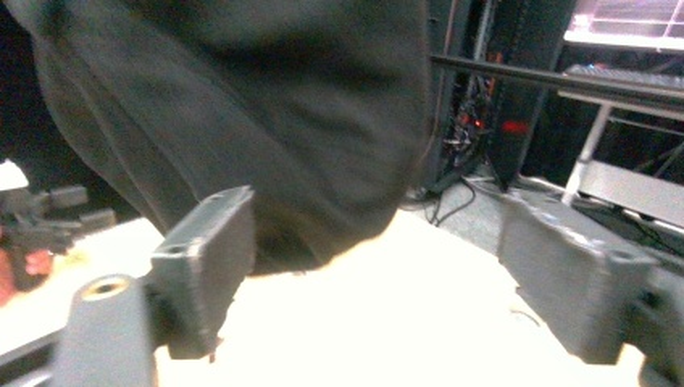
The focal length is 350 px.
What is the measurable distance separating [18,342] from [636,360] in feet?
2.361

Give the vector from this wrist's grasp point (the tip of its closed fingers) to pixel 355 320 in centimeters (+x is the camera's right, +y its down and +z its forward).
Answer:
(1.0, 15.8, 34.1)

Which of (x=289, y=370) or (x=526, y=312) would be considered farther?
(x=526, y=312)

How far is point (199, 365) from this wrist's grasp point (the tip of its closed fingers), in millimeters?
366

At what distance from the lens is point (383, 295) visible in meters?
0.493

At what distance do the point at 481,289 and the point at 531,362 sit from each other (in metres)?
0.118

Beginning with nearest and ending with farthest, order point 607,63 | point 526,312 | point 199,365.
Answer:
point 199,365, point 526,312, point 607,63

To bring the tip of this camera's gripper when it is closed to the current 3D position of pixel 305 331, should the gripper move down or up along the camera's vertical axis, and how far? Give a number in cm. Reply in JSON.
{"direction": "down", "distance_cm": 16.5}

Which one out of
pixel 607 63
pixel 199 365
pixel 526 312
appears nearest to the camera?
pixel 199 365

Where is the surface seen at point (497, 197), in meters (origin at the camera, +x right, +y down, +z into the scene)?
(0.939, 0.027, 2.104)

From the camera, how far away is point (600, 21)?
48.81 inches

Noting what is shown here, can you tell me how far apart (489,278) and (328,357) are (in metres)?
0.280

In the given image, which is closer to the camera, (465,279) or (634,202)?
(465,279)

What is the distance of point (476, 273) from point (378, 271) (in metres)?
0.153

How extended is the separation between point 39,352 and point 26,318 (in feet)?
0.260

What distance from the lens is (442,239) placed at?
2.024ft

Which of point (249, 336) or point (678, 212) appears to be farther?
point (678, 212)

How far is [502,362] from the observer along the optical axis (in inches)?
16.12

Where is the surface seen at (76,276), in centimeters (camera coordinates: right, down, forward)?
(-37.5, 11.8, 49.2)

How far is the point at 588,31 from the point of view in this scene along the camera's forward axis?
1275 millimetres

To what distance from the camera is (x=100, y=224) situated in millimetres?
467

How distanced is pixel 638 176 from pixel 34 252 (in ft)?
6.321

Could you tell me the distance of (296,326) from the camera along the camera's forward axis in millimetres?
439

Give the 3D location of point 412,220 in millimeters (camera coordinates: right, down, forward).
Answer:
(135, 51, 668)

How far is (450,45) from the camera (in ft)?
4.559

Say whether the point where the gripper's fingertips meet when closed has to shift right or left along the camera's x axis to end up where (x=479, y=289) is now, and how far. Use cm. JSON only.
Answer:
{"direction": "right", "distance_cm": 19.4}

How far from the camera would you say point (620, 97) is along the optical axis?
0.869 metres
